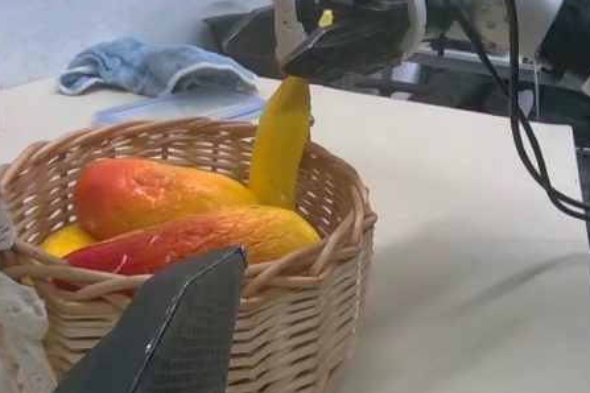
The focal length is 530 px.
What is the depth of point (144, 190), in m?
0.280
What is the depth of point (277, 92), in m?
0.305
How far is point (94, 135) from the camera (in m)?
0.320
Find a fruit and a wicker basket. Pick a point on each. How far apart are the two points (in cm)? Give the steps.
Fruit: at (123, 195), depth: about 27.9 cm
Wicker basket: at (302, 300), depth: about 21.3 cm
Gap in the image plane: about 11.3 cm
Depth gap = 27.9 - 21.3 = 6.6 cm
Distance = sqrt(gap in the image plane^2 + depth gap^2) = sqrt(11.3^2 + 6.6^2) = 13.1 cm
